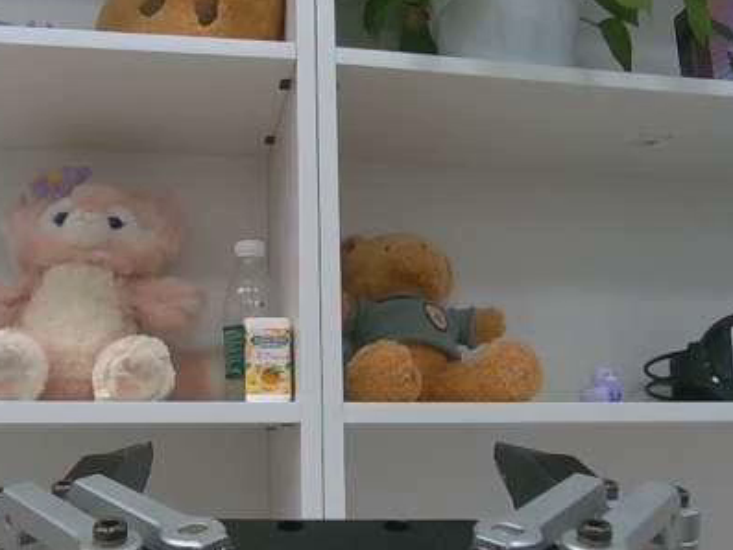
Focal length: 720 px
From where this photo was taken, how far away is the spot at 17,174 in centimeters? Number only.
83.6
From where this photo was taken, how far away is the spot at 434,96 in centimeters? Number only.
78.4
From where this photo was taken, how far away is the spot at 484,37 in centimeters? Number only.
80.1
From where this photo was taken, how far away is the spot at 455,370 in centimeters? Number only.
76.4
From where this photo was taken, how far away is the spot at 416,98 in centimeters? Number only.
78.6
